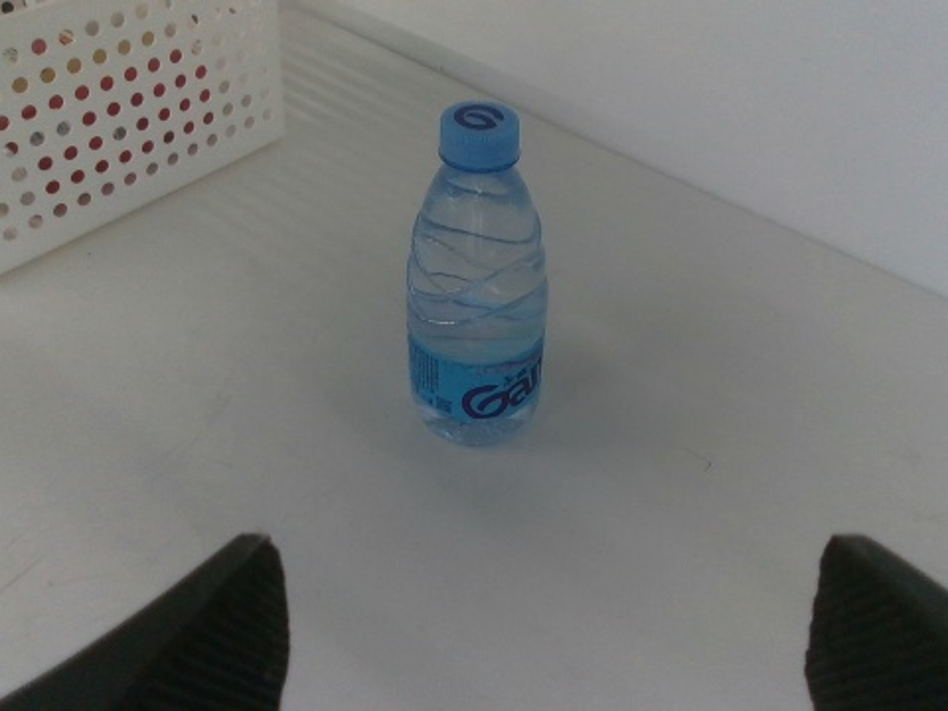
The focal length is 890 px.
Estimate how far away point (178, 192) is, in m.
0.586
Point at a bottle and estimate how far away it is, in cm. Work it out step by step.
Location: (478, 263)
Edges: (407, 274), (544, 274)
Size in the image = 544 − 407 = 137 px
Actual size ≈ 5.9 cm
Depth = focal length × actual size / size in the image = 890 × 5.9 / 137 = 38.3 cm
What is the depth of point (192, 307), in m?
0.507
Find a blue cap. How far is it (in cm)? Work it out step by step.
Location: (478, 149)
Edges: (441, 136), (518, 136)
Size in the image = 518 − 441 = 77 px
Actual size ≈ 3.0 cm
Depth = focal length × actual size / size in the image = 890 × 3.0 / 77 = 34.7 cm
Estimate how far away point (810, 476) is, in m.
0.439
